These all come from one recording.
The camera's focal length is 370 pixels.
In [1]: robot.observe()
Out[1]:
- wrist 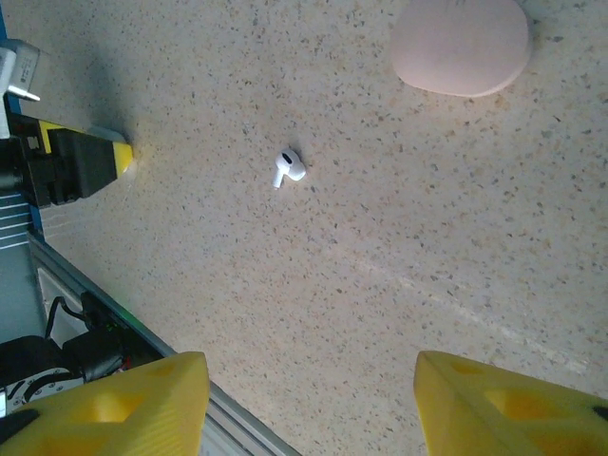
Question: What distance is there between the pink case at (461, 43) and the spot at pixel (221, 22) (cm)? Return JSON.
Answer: {"estimate_cm": 18.0}

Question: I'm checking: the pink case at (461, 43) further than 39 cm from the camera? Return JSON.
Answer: {"estimate": false}

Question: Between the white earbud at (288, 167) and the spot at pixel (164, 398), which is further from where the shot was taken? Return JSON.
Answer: {"estimate": "white earbud at (288, 167)"}

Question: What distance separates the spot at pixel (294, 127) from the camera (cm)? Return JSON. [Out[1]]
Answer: {"estimate_cm": 25.2}

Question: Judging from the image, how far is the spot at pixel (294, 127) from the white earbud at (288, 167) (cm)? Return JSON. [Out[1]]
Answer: {"estimate_cm": 2.8}

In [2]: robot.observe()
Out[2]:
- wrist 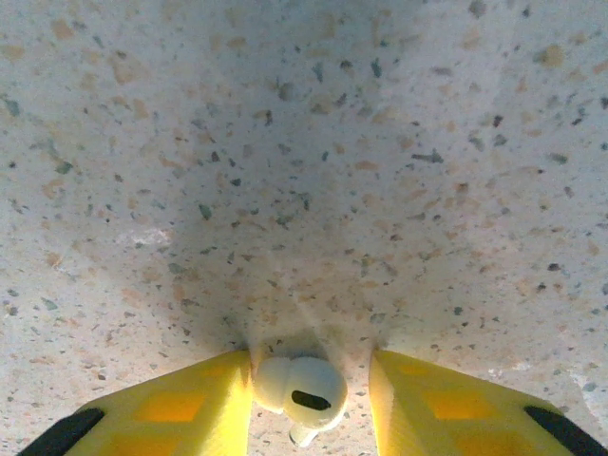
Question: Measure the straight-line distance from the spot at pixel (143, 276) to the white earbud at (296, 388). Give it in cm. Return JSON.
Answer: {"estimate_cm": 4.2}

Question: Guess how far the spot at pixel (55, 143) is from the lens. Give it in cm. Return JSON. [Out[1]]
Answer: {"estimate_cm": 31.5}

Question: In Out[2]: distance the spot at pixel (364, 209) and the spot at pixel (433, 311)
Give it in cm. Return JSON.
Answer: {"estimate_cm": 3.1}

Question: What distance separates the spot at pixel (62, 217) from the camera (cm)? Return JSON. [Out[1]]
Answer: {"estimate_cm": 55.0}

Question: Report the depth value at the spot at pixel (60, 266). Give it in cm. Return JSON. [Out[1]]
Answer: {"estimate_cm": 60.8}

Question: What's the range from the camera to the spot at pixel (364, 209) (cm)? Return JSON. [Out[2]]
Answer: {"estimate_cm": 7.0}

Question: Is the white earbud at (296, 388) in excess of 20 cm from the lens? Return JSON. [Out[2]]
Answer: {"estimate": false}

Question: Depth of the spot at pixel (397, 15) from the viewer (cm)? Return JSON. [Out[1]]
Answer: {"estimate_cm": 19.2}

